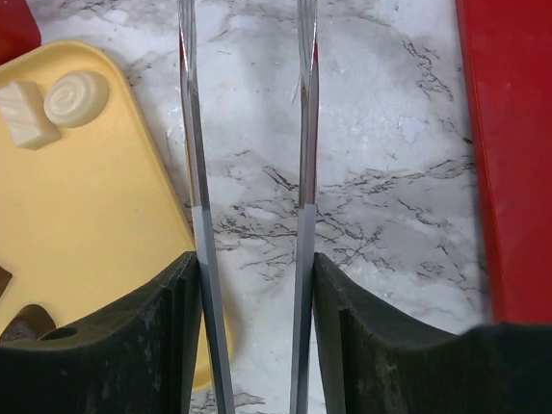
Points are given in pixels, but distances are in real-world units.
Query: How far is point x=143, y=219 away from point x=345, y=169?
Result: Approximately 126 mm.
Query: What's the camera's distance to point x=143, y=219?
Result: Looks like 230 mm.
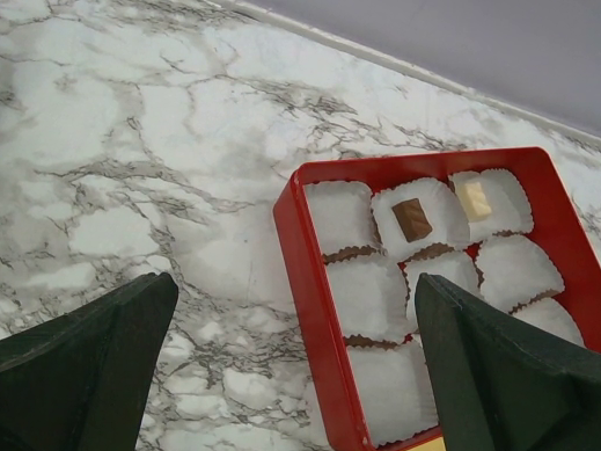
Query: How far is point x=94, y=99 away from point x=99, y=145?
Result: Approximately 43 mm.
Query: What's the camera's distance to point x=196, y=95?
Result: Looks like 394 mm.
